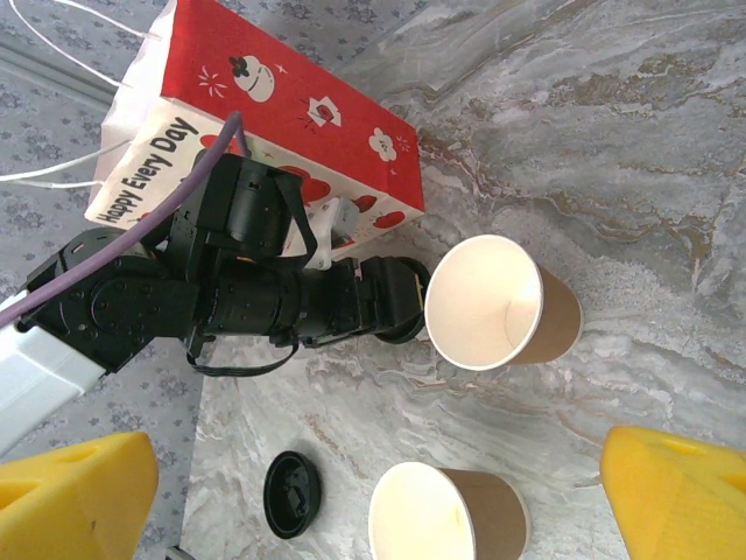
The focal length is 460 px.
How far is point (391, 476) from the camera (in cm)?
31.6
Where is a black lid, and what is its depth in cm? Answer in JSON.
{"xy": [291, 483], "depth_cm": 52.6}
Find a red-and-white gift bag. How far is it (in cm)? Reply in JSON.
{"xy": [205, 64], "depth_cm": 33.2}
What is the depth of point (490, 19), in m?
0.466
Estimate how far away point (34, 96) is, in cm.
70.8
